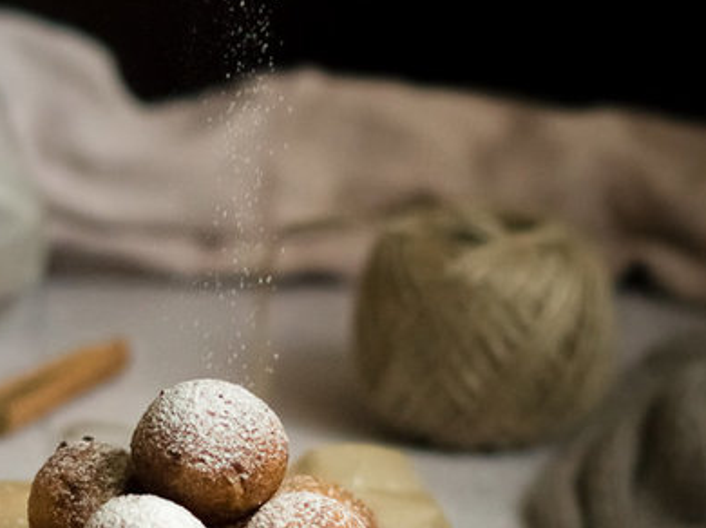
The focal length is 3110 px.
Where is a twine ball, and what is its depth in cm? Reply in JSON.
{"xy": [482, 328], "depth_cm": 100.8}
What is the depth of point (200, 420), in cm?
79.5
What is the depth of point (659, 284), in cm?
118.5
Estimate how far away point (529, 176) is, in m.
1.208
